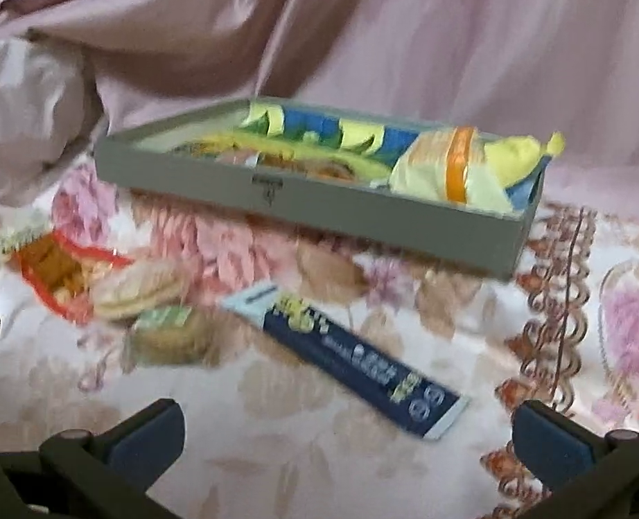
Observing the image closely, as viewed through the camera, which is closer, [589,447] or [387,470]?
[589,447]

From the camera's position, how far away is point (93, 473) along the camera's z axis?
7.2 centimetres

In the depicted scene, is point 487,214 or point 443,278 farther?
point 443,278

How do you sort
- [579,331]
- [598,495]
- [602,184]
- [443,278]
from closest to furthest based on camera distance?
[598,495] → [579,331] → [443,278] → [602,184]

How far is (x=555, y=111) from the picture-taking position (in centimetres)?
55.3

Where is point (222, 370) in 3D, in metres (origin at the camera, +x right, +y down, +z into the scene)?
(-0.061, 0.069, 0.315)

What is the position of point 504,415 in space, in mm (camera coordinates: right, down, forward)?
(109, 91, 278)

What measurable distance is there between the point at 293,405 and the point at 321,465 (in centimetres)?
4.6

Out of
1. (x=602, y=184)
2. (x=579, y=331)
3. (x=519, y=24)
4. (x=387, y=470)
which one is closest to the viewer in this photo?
(x=387, y=470)

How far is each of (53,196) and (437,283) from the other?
0.423m

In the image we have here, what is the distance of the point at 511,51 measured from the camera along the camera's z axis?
1.743 ft

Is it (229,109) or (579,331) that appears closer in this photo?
(579,331)

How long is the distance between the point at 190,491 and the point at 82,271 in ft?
0.798

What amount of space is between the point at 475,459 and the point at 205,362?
0.176 meters

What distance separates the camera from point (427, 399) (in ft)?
0.943

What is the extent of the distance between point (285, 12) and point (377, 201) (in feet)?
1.175

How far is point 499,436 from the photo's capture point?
266 millimetres

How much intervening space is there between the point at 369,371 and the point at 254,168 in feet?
0.495

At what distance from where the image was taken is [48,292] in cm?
38.3

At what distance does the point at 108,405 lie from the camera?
0.925 feet

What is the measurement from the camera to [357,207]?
0.317m

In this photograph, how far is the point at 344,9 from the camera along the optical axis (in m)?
0.625

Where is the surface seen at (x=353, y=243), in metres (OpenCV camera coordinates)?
(0.023, -0.011, 0.349)
